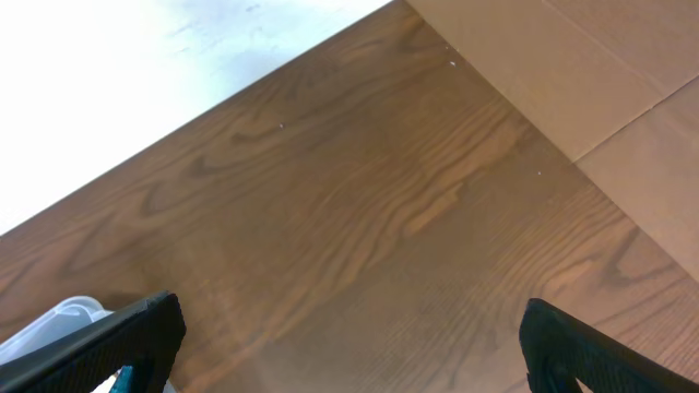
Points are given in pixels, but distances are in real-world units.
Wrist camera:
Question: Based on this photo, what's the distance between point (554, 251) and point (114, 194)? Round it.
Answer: Best guess: 0.65 meters.

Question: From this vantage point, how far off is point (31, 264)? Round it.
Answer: Roughly 0.50 meters from the viewpoint.

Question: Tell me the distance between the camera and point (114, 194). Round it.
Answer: It's roughly 0.53 meters from the lens.

